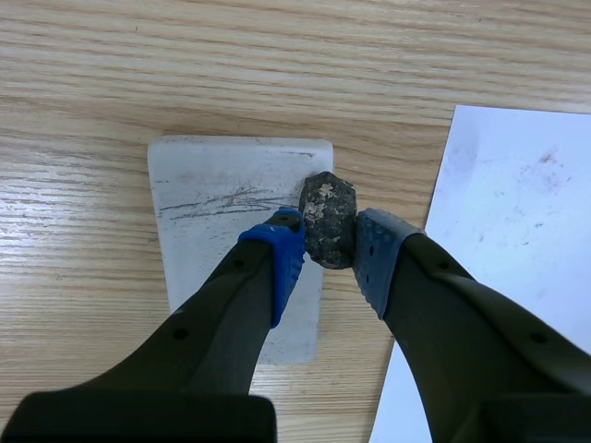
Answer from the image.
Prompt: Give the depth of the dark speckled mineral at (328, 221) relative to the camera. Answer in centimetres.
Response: 13.8 cm

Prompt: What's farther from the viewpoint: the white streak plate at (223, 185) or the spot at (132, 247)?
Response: The spot at (132, 247)

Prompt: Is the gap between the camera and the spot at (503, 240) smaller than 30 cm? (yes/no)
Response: Yes

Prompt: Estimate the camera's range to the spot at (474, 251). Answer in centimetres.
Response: 15.8 cm

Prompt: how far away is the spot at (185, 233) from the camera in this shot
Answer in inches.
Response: 5.1 in

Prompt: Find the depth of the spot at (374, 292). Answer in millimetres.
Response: 130 mm

